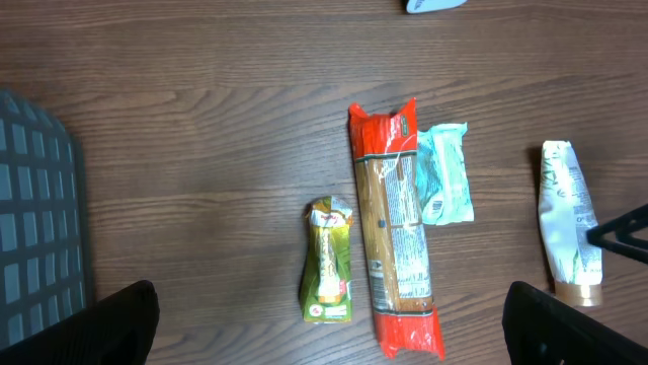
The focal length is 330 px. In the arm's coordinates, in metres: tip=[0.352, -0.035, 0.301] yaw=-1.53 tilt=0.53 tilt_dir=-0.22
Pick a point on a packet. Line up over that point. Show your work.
Packet: pixel (383, 133)
Going straight down, the gripper lands at: (286, 225)
Error right in the picture ≈ 0.105 m
Error up in the picture ≈ 0.106 m
Picture right, in the arm's axes = (cos(yaw), sin(yaw)) = (cos(-1.53), sin(-1.53)) = (0.041, -0.999)
Picture up, in the arm's axes = (-sin(yaw), cos(yaw)) = (0.999, 0.041)
Move = error right × picture right + error up × picture up = 0.105 × (0.041, -0.999) + 0.106 × (0.999, 0.041) = (0.110, -0.101) m
New position = tip + move = (0.352, -0.035) + (0.110, -0.101) = (0.462, -0.136) m
Length of the move = √(0.110² + (-0.101)²) = 0.149 m
Lined up already (within 0.02 m)? 0.149 ≥ 0.02, so no
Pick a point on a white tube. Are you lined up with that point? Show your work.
White tube: pixel (565, 212)
Going straight down, the gripper lands at: (286, 225)
Error right in the picture ≈ 0.354 m
Error up in the picture ≈ 0.017 m
Picture right, in the arm's axes = (cos(yaw), sin(yaw)) = (cos(-1.53), sin(-1.53)) = (0.041, -0.999)
Picture up, in the arm's axes = (-sin(yaw), cos(yaw)) = (0.999, 0.041)
Move = error right × picture right + error up × picture up = 0.354 × (0.041, -0.999) + 0.017 × (0.999, 0.041) = (0.031, -0.353) m
New position = tip + move = (0.352, -0.035) + (0.031, -0.353) = (0.383, -0.388) m
Length of the move = √(0.031² + (-0.353)²) = 0.354 m
Lined up (within 0.02 m)? 0.354 ≥ 0.02, so no
